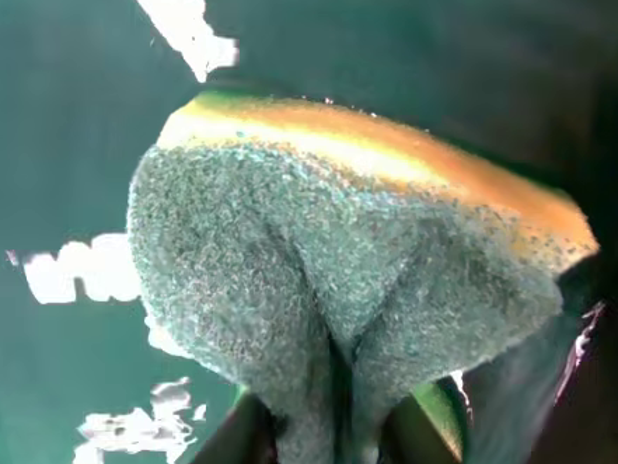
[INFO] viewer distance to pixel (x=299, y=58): 8.1 cm.
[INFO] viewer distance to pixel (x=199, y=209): 6.9 cm.
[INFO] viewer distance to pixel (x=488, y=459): 11.4 cm.
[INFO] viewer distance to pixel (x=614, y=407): 9.0 cm.
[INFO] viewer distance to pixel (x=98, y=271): 10.7 cm.
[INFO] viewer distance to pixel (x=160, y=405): 12.4 cm.
